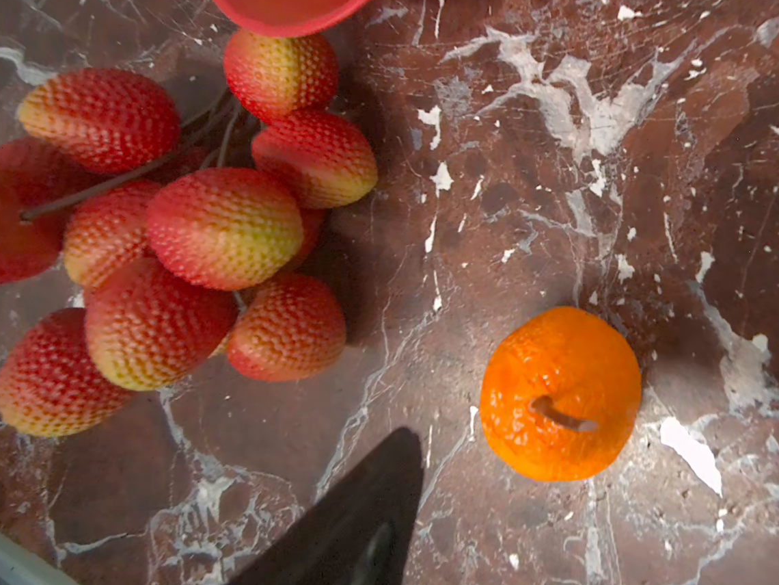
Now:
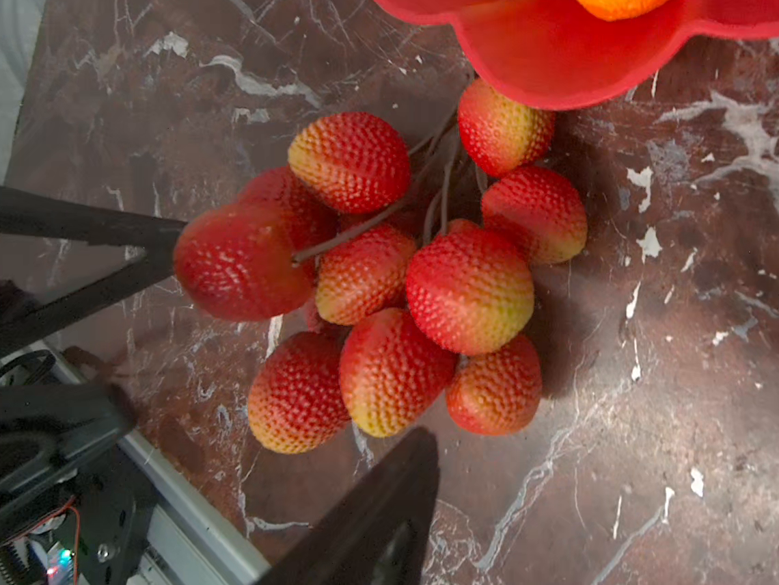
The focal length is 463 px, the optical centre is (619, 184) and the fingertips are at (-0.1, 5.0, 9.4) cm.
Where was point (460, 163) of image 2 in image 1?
[245, 120]
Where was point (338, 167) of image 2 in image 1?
[76, 119]
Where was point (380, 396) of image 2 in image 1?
[126, 342]
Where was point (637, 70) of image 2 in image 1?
out of view
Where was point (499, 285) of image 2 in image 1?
[242, 210]
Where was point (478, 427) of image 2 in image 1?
[257, 368]
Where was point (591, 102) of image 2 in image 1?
[331, 22]
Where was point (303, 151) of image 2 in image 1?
[31, 105]
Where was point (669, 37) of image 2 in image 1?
out of view
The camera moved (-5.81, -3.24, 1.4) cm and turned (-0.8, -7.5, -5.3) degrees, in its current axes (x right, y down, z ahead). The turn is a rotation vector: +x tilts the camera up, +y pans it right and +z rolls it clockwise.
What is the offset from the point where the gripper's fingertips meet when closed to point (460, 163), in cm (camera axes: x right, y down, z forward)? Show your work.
Same point in image 1: (245, 120)
Lens distortion: small
Without the rotation = (245, 120) rotated by (0.8, 7.5, 5.3) degrees = (342, 91)
Disparity in x = 342 − 460 = -118 px
Pixels from centre = 342 − 619 = -277 px
Depth = (focal length × move right − pixels from centre × move ahead) / disparity = (463 × (-5.81) − (-277) × 1.4) / (-118) = (-2690.03 − (-387.8)) / (-118) = -2302.23 / (-118) = 19.5 cm
Right of the camera = (x − centre x) × depth / focal length = (460 − 619) × 19.5 / 463 = -6.7 cm
Down from the camera = (y − centre y) × depth / focal length = (163 − 184) × 19.5 / 463 = -0.9 cm
Offset = (right, down, depth) − fingertips = (-6.7, -0.9, 19.5) − (-0.1, 5.0, 9.4) = (-6.6, -5.9, 10.1) cm
Between the fingers? no
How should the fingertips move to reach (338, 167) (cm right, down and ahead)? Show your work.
Same point in image 1: (76, 119)
Lens distortion: small
Without the rotation = (76, 119) rotated by (0.8, 7.5, 5.3) degrees = (207, 80)
Disparity in x = 207 − 338 = -131 px
Pixels from centre = 207 − 619 = -412 px
Depth = (focal length × move right − pixels from centre × move ahead) / disparity = (463 × (-5.81) − (-412) × 1.4) / (-131) = (-2690.03 − (-576.8)) / (-131) = -2113.23 / (-131) = 16.1 cm
Right of the camera = (x − centre x) × depth / focal length = (338 − 619) × 16.1 / 463 = -9.8 cm
Down from the camera = (y − centre y) × depth / focal length = (167 − 184) × 16.1 / 463 = -0.6 cm
Offset = (right, down, depth) − fingertips = (-9.8, -0.6, 16.1) − (-0.1, 5.0, 9.4) = (-9.7, -5.6, 6.7) cm
Between the fingers? no
